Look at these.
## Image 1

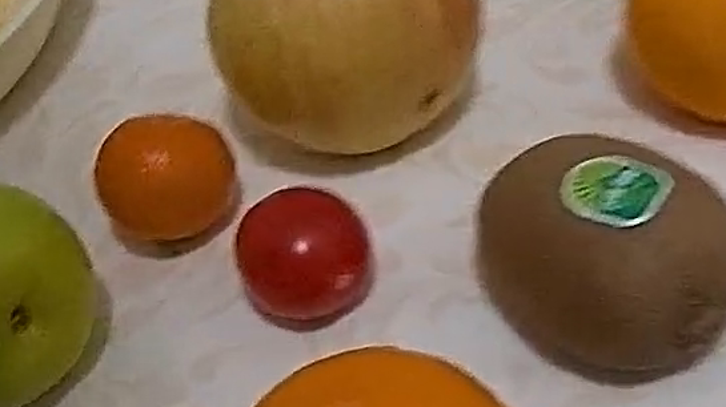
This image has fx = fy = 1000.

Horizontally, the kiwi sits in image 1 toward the right.
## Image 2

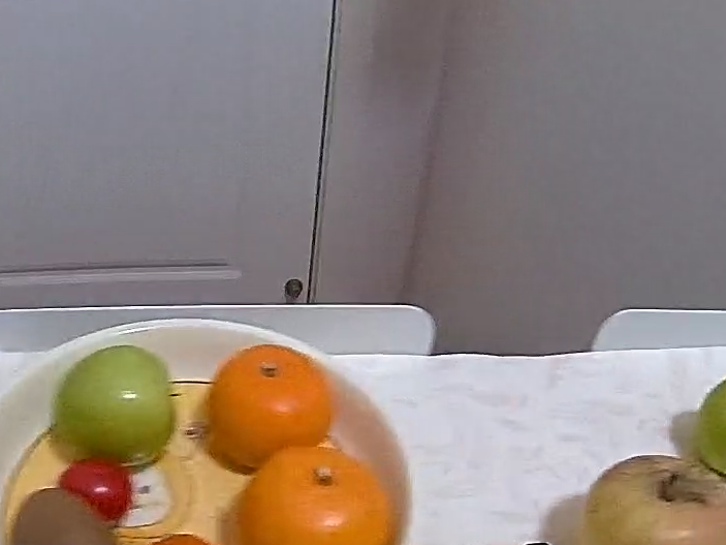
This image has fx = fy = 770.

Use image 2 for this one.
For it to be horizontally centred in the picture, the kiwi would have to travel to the right.
